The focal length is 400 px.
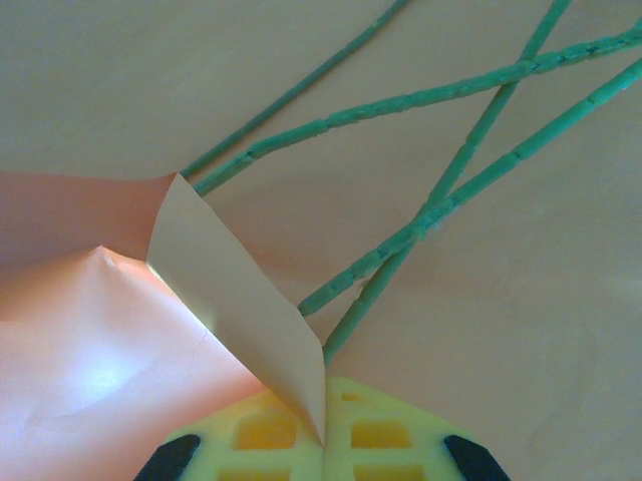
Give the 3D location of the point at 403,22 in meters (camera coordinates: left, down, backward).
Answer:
(-0.033, -0.088, -0.155)

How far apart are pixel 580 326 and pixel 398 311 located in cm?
6.2

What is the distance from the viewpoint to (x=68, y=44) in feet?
0.51

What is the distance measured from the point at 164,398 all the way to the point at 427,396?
8.3 centimetres

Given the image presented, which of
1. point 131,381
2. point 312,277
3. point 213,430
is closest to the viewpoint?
point 213,430

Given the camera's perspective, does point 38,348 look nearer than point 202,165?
Yes

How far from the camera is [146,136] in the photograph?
5.80 inches

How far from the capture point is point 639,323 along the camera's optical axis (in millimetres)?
133

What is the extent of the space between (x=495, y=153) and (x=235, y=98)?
0.326ft

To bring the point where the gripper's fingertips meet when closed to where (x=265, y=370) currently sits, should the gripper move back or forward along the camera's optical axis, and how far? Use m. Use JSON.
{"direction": "back", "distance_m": 0.023}

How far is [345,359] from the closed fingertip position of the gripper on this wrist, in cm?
4.0

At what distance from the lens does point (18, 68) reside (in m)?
0.15

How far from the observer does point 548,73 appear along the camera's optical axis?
0.493 feet

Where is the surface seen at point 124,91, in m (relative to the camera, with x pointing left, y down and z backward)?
(0.075, -0.059, -0.151)

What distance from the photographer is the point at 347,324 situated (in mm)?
134

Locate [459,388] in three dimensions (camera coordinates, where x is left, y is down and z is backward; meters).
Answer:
(-0.046, 0.048, -0.130)

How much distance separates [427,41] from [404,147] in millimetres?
46

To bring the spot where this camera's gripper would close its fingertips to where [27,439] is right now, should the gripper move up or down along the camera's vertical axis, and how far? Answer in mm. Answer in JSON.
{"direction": "down", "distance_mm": 23}

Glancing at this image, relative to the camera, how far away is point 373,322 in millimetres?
134

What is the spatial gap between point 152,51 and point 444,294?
0.14 m

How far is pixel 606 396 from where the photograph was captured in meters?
0.13

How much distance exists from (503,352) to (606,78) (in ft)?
0.37

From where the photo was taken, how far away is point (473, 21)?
0.508 feet

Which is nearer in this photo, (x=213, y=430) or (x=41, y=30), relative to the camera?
(x=213, y=430)

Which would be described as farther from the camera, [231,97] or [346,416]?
[231,97]

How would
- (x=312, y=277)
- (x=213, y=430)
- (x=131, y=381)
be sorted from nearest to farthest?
(x=213, y=430), (x=131, y=381), (x=312, y=277)

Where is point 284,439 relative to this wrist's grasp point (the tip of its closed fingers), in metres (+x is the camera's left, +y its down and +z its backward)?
(0.007, 0.000, 0.022)
